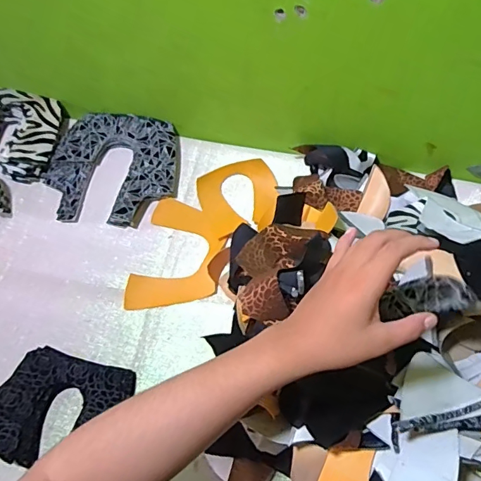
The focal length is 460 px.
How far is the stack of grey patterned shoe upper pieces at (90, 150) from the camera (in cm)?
71.5
